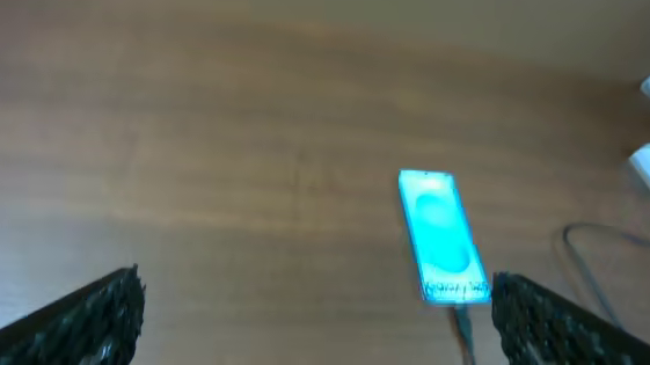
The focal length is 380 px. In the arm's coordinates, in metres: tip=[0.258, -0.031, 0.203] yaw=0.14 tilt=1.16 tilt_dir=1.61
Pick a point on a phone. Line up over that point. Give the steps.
Phone: at (444, 235)
Where the gripper would land: below the picture
Error right in the picture: about 0.178 m
Error up in the picture: about 0.151 m
Picture right, in the arm's axes = (cos(yaw), sin(yaw)) = (cos(0.14), sin(0.14)) = (0.990, 0.140)
Picture up, in the arm's axes = (-sin(yaw), cos(yaw)) = (-0.140, 0.990)
Move = error right * picture right + error up * picture up = 0.178 * (0.990, 0.140) + 0.151 * (-0.140, 0.990) = (0.155, 0.174) m
New position = tip + move = (0.258, -0.031) + (0.155, 0.174) = (0.413, 0.143) m
Distance to move = sqrt(0.155^2 + 0.174^2) = 0.233 m
Lined up already (within 0.02 m)? 0.233 >= 0.02, so no
